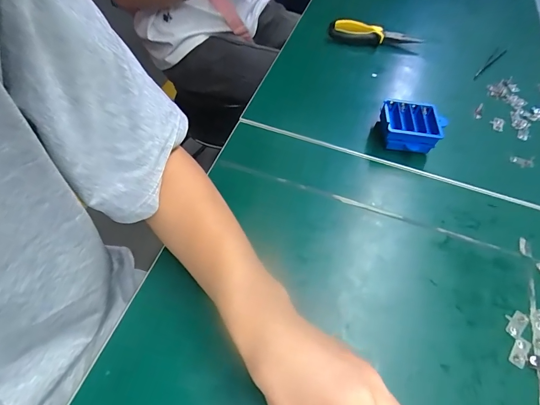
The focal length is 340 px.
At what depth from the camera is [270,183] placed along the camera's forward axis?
40.4 cm

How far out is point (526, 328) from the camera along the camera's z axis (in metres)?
0.330

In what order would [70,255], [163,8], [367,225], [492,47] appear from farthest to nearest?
[163,8] > [492,47] > [367,225] > [70,255]

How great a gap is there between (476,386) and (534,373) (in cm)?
5.8

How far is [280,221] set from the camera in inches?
14.84

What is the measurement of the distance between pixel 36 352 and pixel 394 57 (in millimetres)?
625

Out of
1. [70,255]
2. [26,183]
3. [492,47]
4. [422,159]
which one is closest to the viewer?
[26,183]

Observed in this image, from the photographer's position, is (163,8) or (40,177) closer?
(40,177)

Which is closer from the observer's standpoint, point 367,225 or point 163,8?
point 367,225

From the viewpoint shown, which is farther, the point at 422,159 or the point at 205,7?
the point at 205,7

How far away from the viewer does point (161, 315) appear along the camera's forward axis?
1.006 ft

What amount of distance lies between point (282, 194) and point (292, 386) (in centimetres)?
22.1

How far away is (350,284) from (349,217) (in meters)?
0.077

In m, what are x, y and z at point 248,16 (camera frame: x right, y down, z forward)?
(-0.053, -0.474, 0.875)

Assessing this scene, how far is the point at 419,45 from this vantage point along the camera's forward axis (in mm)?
597

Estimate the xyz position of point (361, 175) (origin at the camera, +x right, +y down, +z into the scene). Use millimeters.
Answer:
(115, -34, 430)

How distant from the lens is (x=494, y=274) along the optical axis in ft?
1.201

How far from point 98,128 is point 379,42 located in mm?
518

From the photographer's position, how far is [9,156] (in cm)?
19.9

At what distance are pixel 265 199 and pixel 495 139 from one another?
13.45 inches

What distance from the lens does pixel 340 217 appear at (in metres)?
0.385

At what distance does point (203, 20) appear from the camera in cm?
79.1

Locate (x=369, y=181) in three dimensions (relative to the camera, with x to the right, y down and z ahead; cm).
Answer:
(12.2, -2.5, 42.3)
